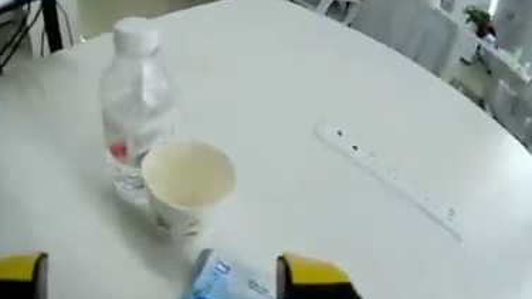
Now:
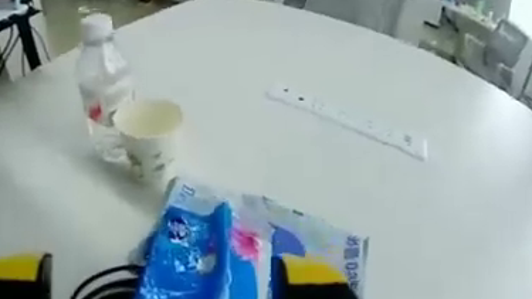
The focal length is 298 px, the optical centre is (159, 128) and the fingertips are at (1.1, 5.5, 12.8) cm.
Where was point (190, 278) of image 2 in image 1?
out of view
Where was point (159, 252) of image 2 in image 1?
out of view
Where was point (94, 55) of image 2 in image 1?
[129, 72]
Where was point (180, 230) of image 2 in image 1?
out of view
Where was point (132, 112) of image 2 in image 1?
[166, 160]
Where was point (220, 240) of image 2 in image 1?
out of view
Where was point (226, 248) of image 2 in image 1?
out of view
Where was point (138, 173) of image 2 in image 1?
[163, 233]
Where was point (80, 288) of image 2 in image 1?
out of view
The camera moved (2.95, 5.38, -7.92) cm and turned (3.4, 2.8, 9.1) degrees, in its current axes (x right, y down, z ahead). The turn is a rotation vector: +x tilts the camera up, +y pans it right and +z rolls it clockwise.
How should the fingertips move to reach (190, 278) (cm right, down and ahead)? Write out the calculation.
In image 1: out of view, so can't triangulate
Estimated depth ≈ 21.1 cm
Right of the camera ≈ 2.5 cm
Down from the camera ≈ 11.8 cm
From the fingertips = (right, down, depth) − fingertips = (2.5, 11.8, 21.1) − (1.1, 5.5, 12.8) = (1.4, 6.3, 8.3) cm
Between the fingers? no
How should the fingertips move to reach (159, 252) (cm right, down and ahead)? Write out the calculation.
In image 1: out of view, so can't triangulate
Estimated depth ≈ 23.0 cm
Right of the camera ≈ 0.0 cm
Down from the camera ≈ 10.3 cm
From the fingertips = (right, down, depth) − fingertips = (0.0, 10.3, 23.0) − (1.1, 5.5, 12.8) = (-1.1, 4.8, 10.2) cm
Between the fingers? no
